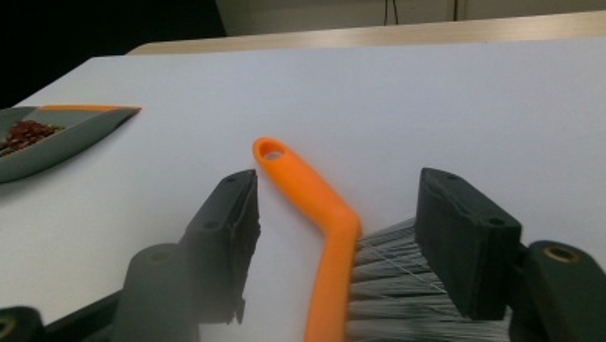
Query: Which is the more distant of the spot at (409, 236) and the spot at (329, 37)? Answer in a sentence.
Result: Comparing the spot at (329, 37) and the spot at (409, 236), the more distant object is the spot at (329, 37).
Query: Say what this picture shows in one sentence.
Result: A black two-fingered gripper is positioned over an orange brush with grey bristles on a white table, with a grey scoop of small bits off to the left.
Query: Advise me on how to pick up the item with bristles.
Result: Grip it firmly by the handle.
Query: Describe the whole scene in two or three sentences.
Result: An orange-handled brush with grey bristles lies on a white tabletop between two black gripper fingers. At the left edge is a grey dustpan-like container with an orange rim, holding small reddish-brown and greenish bits. A pale wooden edge runs along the back of the table.
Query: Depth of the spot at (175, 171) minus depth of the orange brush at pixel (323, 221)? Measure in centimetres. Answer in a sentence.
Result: The camera's distance to the spot at (175, 171) is greater than its distance to the orange brush at pixel (323, 221) by 8.8 centimetres.
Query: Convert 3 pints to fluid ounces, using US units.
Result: Three US pints equal 48 US fluid ounces.
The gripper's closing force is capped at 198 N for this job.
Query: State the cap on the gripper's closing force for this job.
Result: The closing force is capped at 198 N.
